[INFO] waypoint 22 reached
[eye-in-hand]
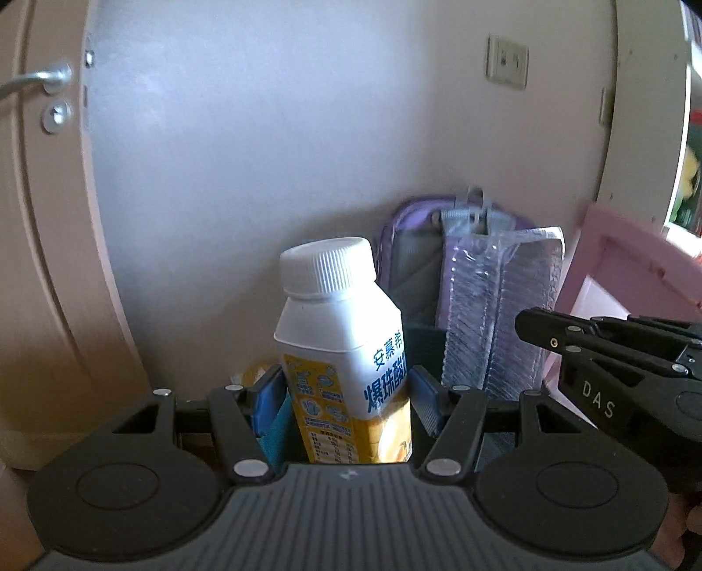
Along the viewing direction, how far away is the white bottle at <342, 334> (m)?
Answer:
Its depth is about 0.108 m.
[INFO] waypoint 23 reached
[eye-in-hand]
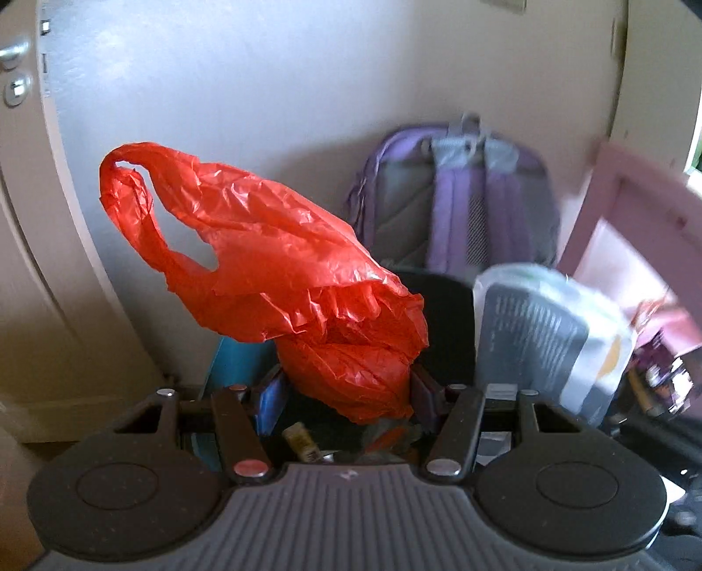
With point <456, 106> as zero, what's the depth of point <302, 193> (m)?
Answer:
That's about 0.084 m.
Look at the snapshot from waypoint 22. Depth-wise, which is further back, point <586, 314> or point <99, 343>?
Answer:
The more distant is point <586, 314>.
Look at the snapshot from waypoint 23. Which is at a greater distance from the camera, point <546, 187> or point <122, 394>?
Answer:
Point <122, 394> is more distant.
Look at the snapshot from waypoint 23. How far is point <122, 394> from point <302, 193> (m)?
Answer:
Looks like 0.647 m.
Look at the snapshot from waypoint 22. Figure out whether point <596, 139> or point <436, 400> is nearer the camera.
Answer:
Point <436, 400> is nearer the lens.
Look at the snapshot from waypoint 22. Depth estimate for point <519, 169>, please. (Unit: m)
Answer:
Estimated at 0.516 m.
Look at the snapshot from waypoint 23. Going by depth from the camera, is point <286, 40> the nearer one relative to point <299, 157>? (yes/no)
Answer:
Yes
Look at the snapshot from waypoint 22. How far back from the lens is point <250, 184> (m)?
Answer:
Estimated at 0.499 m.
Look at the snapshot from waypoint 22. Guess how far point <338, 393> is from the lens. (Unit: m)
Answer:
Maybe 0.114 m.
